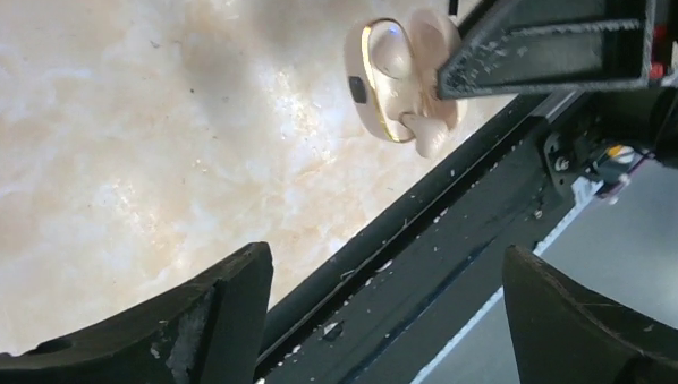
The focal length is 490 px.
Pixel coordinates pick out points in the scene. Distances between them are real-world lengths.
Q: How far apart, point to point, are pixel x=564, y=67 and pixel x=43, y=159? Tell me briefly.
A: Pixel x=43, y=159 lies at a distance from pixel x=564, y=67 of about 246mm.
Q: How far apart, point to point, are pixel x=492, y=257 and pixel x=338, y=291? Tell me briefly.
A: Pixel x=338, y=291 lies at a distance from pixel x=492, y=257 of about 158mm.
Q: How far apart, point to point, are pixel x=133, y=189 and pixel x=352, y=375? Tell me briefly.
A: Pixel x=352, y=375 lies at a distance from pixel x=133, y=189 of about 225mm.
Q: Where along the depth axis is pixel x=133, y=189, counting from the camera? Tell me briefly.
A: Pixel x=133, y=189 is at a depth of 277mm.
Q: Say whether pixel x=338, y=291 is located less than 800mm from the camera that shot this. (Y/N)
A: Y
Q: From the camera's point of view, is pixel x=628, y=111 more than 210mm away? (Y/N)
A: Y
